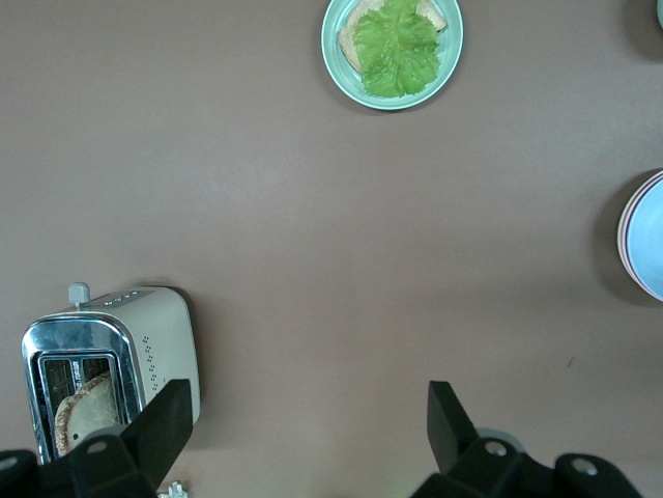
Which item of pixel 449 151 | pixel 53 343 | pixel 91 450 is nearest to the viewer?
pixel 91 450

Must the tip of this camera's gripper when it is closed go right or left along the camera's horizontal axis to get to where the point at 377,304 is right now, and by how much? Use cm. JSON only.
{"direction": "right", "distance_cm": 7.8}

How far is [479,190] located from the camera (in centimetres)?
60.1

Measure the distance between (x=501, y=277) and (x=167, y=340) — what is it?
50.8cm

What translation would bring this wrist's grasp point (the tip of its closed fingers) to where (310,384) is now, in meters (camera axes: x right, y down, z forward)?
(-0.030, 0.155, 0.501)

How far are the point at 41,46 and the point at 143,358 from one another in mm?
513

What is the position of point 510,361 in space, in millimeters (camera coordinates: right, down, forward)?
(278, 171, 634)

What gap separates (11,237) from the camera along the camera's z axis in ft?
2.196

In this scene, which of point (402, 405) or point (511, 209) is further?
point (402, 405)

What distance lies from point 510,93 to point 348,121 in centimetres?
23.7

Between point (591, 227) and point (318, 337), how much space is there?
17.68 inches

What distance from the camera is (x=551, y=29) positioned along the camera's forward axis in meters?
0.562

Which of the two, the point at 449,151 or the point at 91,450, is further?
the point at 449,151

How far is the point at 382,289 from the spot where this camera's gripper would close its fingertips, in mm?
477

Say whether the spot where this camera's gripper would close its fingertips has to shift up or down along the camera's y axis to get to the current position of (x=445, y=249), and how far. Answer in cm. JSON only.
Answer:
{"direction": "up", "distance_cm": 6.8}

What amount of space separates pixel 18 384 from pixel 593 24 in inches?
42.82

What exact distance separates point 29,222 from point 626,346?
38.63 inches

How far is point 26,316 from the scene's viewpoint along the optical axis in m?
0.689

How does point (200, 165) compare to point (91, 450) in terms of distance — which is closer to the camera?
point (91, 450)

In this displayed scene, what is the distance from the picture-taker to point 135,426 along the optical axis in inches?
4.63

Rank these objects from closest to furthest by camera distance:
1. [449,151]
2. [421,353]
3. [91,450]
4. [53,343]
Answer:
[91,450]
[53,343]
[449,151]
[421,353]

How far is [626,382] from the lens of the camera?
2.047 feet

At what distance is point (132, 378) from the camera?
1.631 ft

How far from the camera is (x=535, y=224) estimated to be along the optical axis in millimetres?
601

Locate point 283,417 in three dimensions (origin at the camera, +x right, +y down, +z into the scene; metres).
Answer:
(-0.087, 0.277, 0.678)

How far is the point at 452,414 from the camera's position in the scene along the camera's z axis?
0.124 m

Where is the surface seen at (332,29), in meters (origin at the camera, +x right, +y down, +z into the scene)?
(-0.004, -0.320, 0.571)
